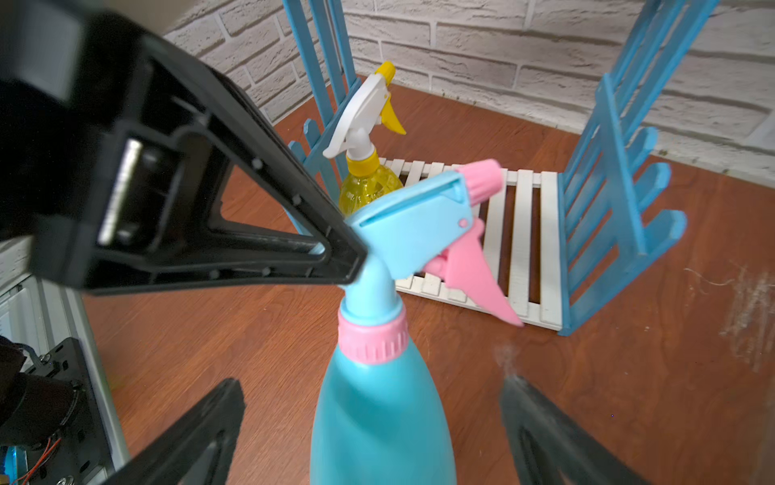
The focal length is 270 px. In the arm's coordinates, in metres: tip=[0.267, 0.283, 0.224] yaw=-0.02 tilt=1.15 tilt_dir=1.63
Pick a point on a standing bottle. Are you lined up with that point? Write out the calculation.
Standing bottle: at (380, 419)
Where the gripper would land if it went straight down: (386, 407)
Offset right in the picture ≈ -0.003 m
Offset up in the picture ≈ -0.004 m
Picture right, in the arm's axes = (cos(yaw), sin(yaw)) = (cos(-0.02), sin(-0.02)) = (1.000, -0.020)
Picture up, in the arm's axes = (-sin(yaw), cos(yaw)) = (0.020, 1.000)
Move = offset right × picture right + offset up × picture up = -0.003 × (1.000, -0.020) + (-0.004) × (0.020, 1.000) = (-0.003, -0.004) m
Target = tip + move = (0.267, 0.283) + (-0.003, -0.004) = (0.264, 0.279) m
Length of the move = √((-0.003)² + (-0.004)²) = 0.005 m
Lined up (within 0.02 m)? 0.005 < 0.02, so yes
